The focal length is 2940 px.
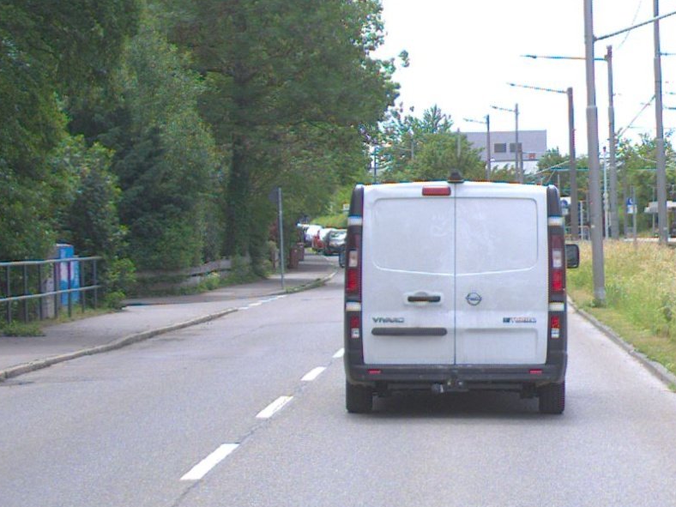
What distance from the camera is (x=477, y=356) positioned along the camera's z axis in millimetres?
23276

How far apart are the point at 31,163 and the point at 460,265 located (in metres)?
27.9

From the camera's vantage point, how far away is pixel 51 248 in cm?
5386

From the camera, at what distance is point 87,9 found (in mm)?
46778

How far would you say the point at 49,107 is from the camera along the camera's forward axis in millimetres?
54175

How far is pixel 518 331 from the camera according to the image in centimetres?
2324

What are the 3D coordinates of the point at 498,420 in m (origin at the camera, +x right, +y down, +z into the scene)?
(1.31, 1.36, 24.00)

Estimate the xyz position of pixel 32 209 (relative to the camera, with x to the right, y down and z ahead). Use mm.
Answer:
(-5462, -778, 53068)

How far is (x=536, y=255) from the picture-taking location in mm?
23284

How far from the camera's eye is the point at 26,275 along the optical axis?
53306 millimetres

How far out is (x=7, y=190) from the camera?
160 feet

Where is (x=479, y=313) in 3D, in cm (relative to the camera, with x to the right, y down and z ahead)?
(113, 47, 2327)

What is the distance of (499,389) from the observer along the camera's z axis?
2329cm
